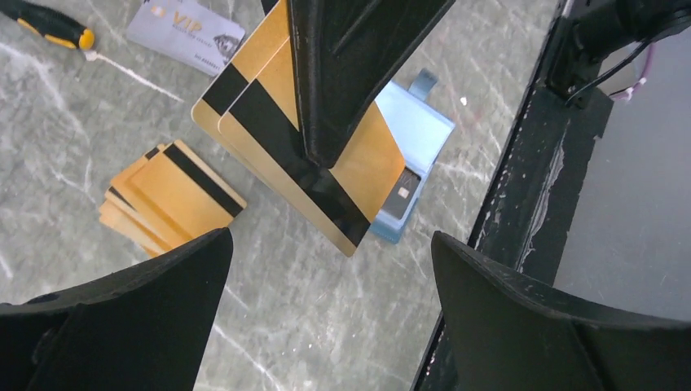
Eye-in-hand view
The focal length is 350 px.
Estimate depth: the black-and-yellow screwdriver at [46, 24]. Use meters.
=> 0.282
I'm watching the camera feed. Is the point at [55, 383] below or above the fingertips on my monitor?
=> below
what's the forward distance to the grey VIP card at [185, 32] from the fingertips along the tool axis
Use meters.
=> 0.246
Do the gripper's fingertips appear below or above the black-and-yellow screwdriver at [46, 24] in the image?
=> below
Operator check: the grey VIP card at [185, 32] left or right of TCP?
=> left
